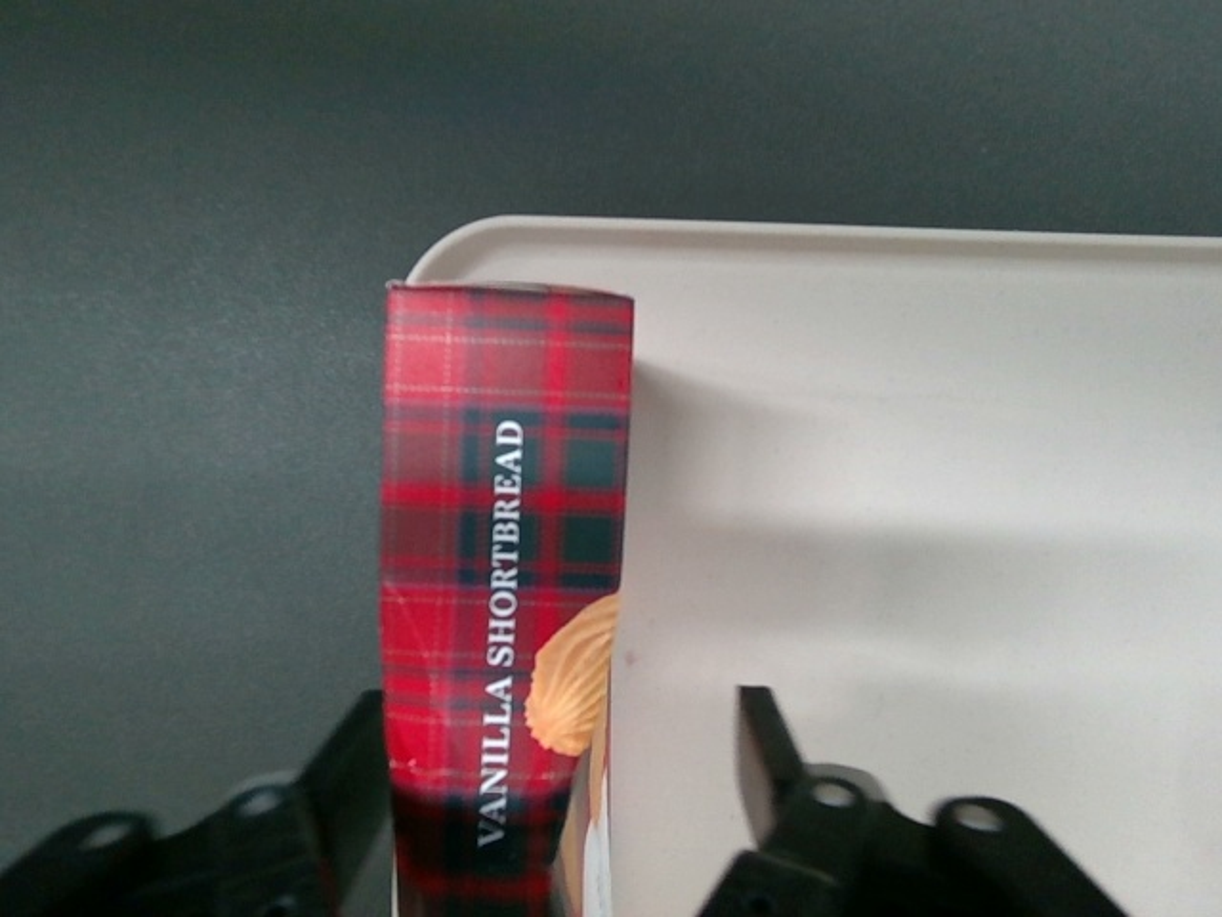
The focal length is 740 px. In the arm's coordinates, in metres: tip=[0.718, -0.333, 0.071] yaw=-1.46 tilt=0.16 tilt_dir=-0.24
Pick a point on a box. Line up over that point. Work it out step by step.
Box: at (503, 537)
Spot straight below the gripper: (561, 705)
Offset right in the picture ≈ -0.007 m
Offset up in the picture ≈ 0.043 m
Picture right, in the arm's axes = (cos(yaw), sin(yaw)) = (cos(-1.46), sin(-1.46)) = (0.111, -0.994)
Picture up, in the arm's axes = (-sin(yaw), cos(yaw)) = (0.994, 0.111)
Move = offset right · picture right + offset up · picture up = -0.007 · (0.111, -0.994) + 0.043 · (0.994, 0.111) = (0.042, 0.012) m
New position = tip + move = (0.718, -0.333) + (0.042, 0.012) = (0.760, -0.321) m
Length of the move = √(0.042² + 0.012²) = 0.044 m
Lined up to begin with (within 0.02 m)? 0.044 ≥ 0.02, so no
